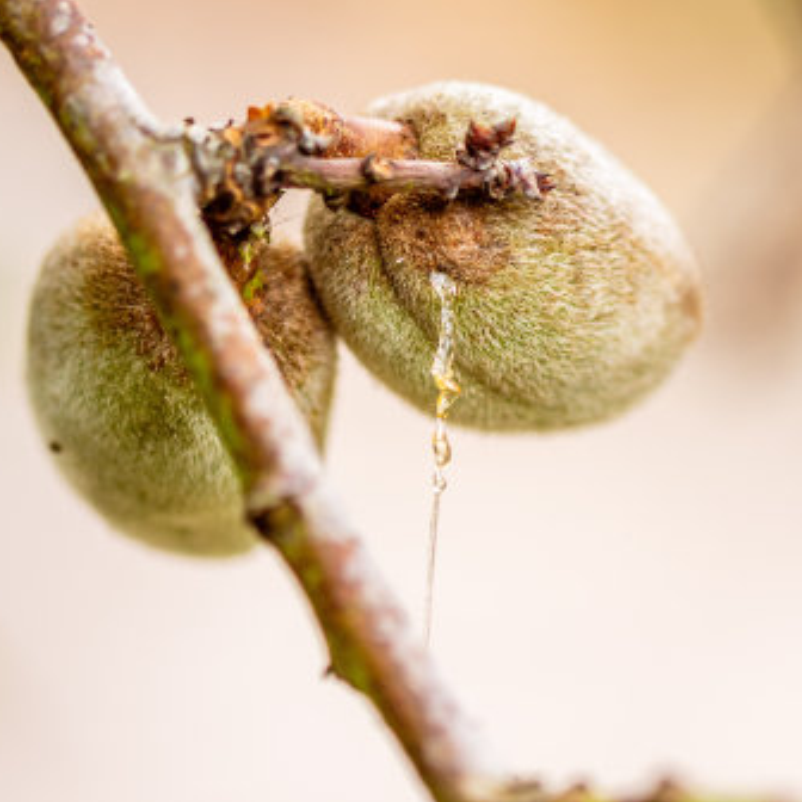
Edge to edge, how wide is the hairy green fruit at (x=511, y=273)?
2.8 cm
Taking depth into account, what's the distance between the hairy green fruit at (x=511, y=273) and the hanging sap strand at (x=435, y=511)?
2.2 cm
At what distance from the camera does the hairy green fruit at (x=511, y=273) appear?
20.3 cm
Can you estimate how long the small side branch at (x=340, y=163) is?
2.8 cm
